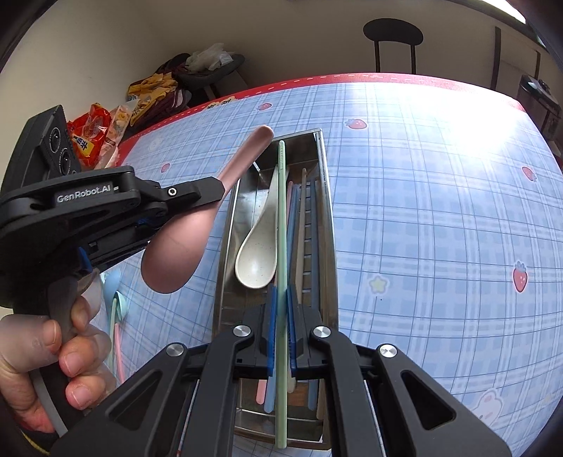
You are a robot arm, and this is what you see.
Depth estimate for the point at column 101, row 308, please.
approximately 28 cm
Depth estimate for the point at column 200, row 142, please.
approximately 37 cm
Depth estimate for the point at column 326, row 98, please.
approximately 30 cm
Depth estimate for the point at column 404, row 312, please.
approximately 15 cm
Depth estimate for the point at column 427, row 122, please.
approximately 22 cm
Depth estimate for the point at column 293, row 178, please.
approximately 24 cm
